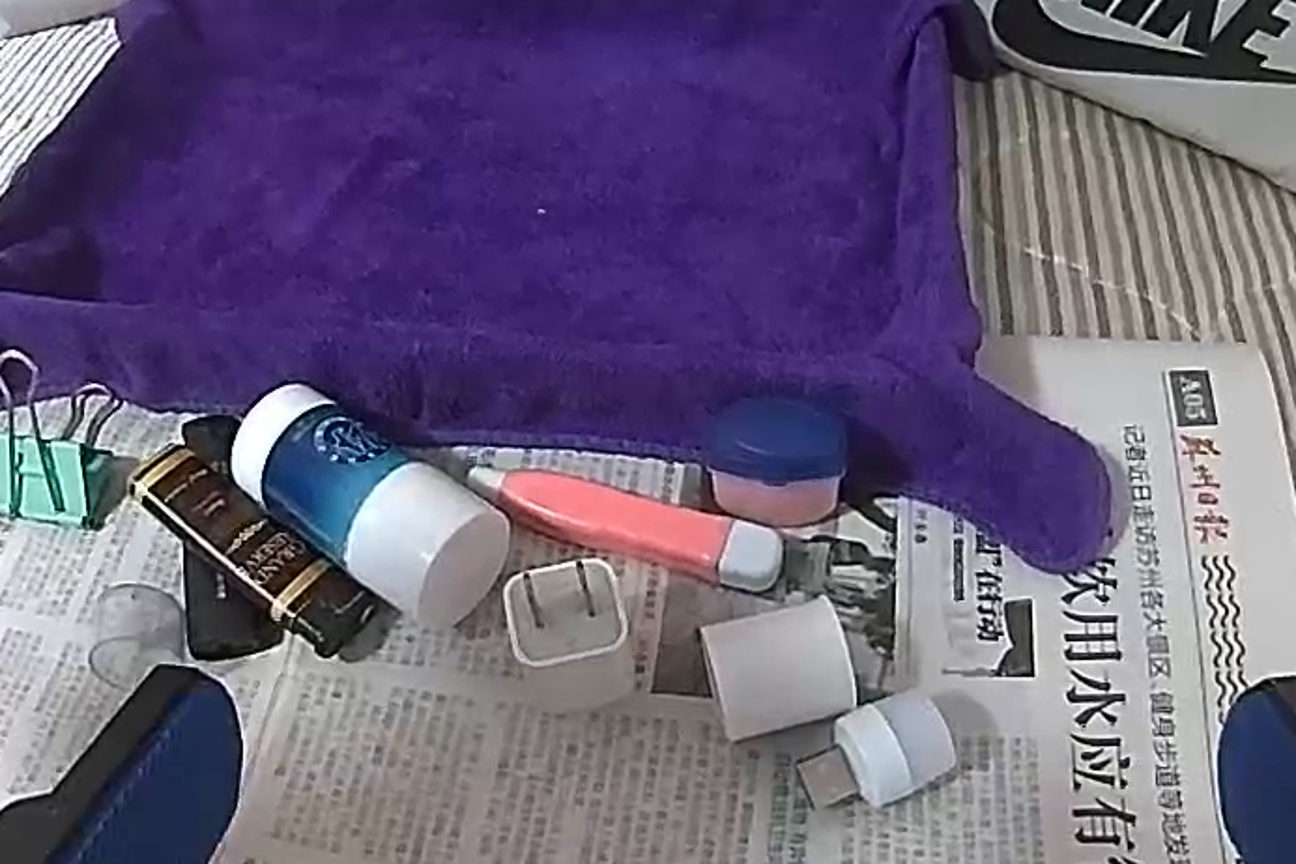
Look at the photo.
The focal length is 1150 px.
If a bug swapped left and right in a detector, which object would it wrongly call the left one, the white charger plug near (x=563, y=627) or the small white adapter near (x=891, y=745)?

The small white adapter.

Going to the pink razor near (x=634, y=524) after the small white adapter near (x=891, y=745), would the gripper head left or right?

Left.

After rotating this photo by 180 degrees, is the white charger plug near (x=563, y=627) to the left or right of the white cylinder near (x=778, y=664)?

Right.

